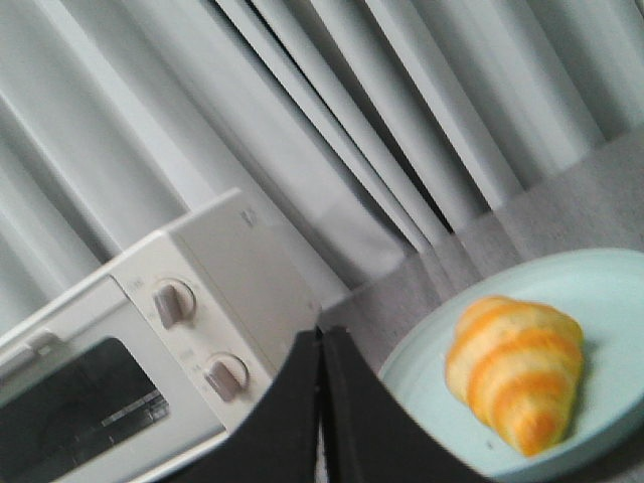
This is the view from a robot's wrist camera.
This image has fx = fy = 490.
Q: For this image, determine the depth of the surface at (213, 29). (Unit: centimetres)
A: 68.0cm
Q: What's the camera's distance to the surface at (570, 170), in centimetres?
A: 60.2cm
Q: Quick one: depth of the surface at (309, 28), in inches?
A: 26.4in
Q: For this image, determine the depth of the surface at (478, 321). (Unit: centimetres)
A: 29.5cm
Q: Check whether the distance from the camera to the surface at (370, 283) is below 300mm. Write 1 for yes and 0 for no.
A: 0
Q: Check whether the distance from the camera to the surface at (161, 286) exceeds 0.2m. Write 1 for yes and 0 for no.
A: 1
